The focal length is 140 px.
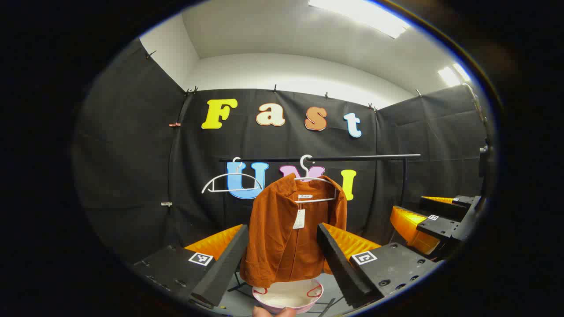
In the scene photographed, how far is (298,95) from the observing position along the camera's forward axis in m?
1.21

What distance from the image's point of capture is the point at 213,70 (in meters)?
1.30

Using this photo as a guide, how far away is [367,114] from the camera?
1229 mm

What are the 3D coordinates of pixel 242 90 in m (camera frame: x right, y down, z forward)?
(-0.370, -0.751, 1.132)

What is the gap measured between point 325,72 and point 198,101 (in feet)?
5.29

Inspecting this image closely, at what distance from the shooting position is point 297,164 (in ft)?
3.45

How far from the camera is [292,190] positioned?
0.47 metres

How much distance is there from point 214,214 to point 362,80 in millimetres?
2594

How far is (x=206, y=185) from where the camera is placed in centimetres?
57.2

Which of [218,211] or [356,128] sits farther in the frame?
[356,128]

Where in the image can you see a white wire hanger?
[315,182]

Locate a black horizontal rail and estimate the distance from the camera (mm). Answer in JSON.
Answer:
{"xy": [352, 157], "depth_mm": 444}

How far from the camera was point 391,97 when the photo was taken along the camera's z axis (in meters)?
1.52

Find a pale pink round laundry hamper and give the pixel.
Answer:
[288, 296]

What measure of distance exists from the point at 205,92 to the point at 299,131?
1.02m

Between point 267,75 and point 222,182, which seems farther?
point 267,75

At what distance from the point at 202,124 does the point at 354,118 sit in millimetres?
1421

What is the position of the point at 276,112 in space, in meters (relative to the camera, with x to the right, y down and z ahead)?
(-0.047, -0.470, 1.138)

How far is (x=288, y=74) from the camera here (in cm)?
143.8

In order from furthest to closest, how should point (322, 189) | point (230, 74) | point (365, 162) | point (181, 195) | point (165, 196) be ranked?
1. point (230, 74)
2. point (365, 162)
3. point (181, 195)
4. point (165, 196)
5. point (322, 189)
